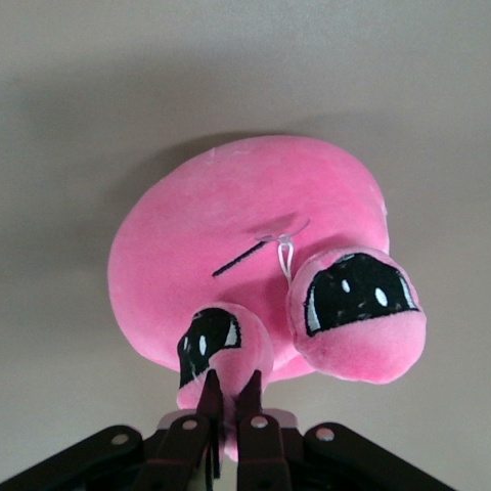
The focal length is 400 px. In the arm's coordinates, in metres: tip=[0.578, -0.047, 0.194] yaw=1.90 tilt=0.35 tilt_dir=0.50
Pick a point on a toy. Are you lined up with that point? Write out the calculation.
Toy: pixel (252, 265)
Where the gripper would land: (230, 214)
Gap right in the image ~ 0.012 m
Gap up in the image ~ 0.025 m (measured parallel to the ground, though from here the point appears below the landing spot)
Image right, in the arm's axes = (cos(yaw), sin(yaw)) = (cos(1.90), sin(1.90)) = (-0.323, 0.946)
Image up, in the arm's axes = (-sin(yaw), cos(yaw)) = (-0.946, -0.323)
Move = gap right * image right + gap up * image up = 0.012 * (-0.323, 0.946) + 0.025 * (-0.946, -0.323) = (-0.028, 0.003) m
Goal = tip + move = (0.578, -0.047) + (-0.028, 0.003) = (0.550, -0.044) m
Distance to move = sqrt((-0.028)**2 + 0.003**2) = 0.028 m
Lined up (within 0.02 m)? 0.028 >= 0.02, so no
